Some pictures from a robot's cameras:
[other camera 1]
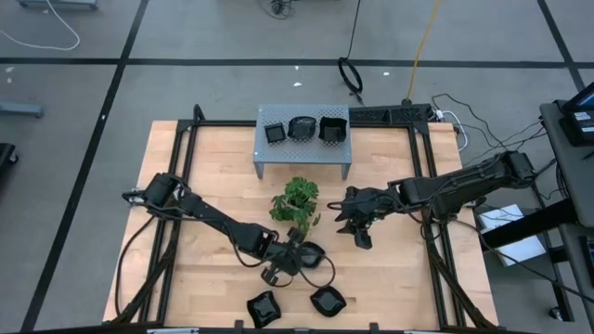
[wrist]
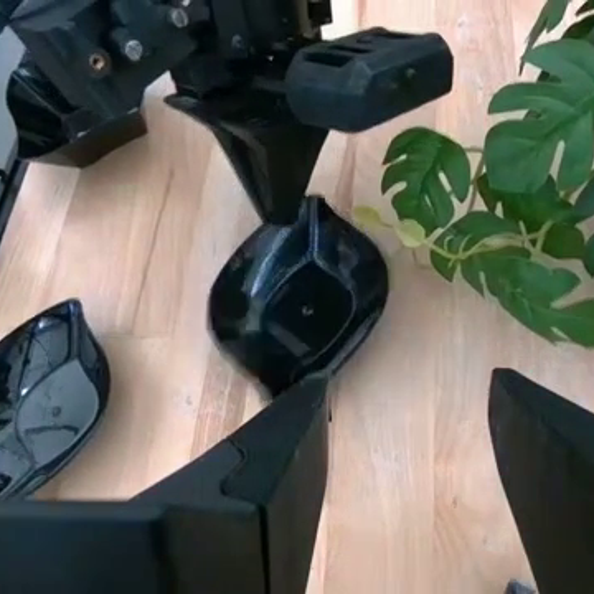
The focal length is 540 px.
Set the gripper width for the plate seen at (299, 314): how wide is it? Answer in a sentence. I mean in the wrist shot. A gripper closing on the plate seen at (299, 314) needs an opening of about 86 millimeters.
